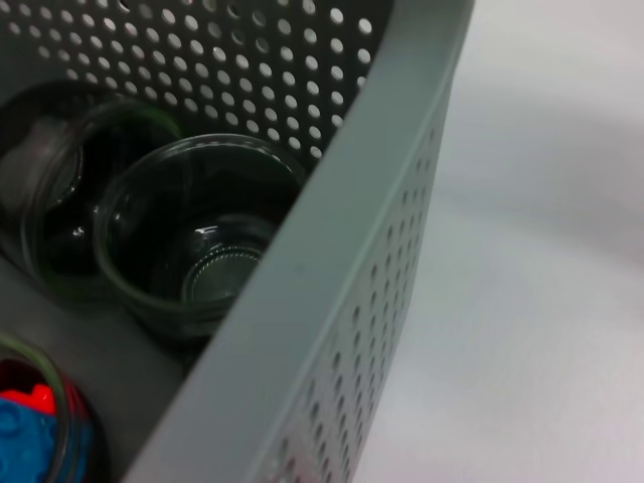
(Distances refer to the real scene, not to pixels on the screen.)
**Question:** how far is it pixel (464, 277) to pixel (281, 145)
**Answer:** 9.2 cm

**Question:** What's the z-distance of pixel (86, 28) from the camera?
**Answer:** 24.9 cm

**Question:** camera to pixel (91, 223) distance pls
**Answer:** 24.2 cm

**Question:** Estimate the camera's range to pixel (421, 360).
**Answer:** 22.7 cm

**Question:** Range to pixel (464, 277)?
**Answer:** 24.8 cm

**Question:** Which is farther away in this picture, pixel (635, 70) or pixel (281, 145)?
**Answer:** pixel (635, 70)

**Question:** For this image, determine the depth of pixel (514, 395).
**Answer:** 21.8 cm

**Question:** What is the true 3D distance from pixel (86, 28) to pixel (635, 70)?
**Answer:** 26.2 cm

